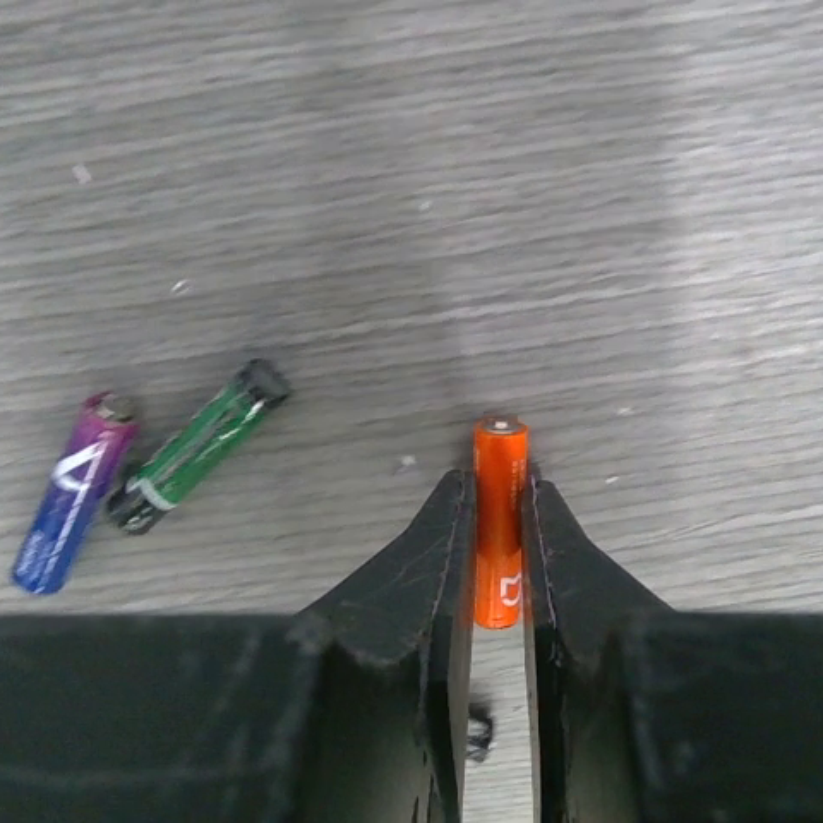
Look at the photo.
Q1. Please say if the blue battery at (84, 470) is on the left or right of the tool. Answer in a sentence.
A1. The answer is left.

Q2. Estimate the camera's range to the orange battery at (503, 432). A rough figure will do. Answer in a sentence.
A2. The orange battery at (503, 432) sits about 6 inches away.

